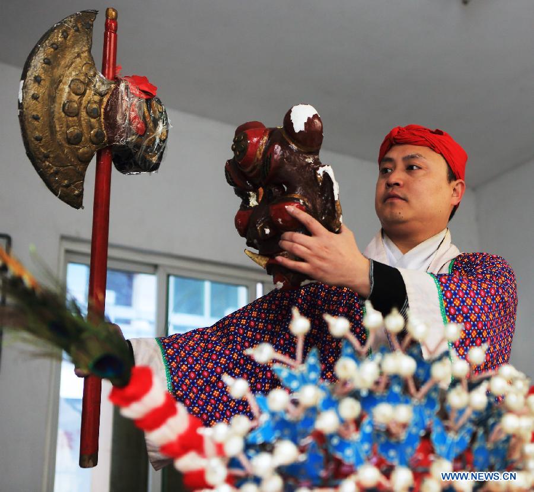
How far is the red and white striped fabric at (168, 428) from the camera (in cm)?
64.4
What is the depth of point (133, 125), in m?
1.241
